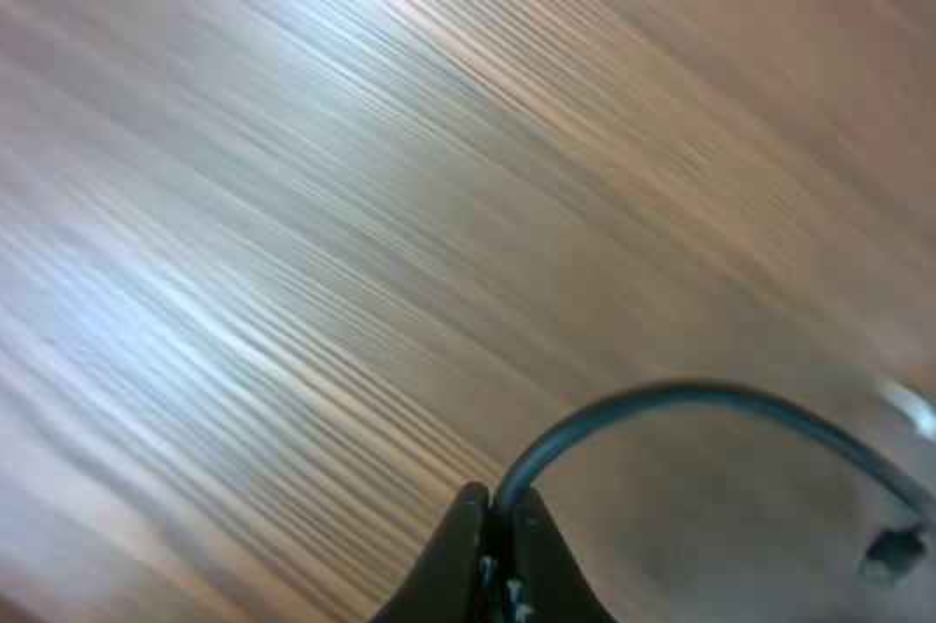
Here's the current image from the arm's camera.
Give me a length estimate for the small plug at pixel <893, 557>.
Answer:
3.1 centimeters
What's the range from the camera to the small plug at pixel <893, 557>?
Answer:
24.2 centimeters
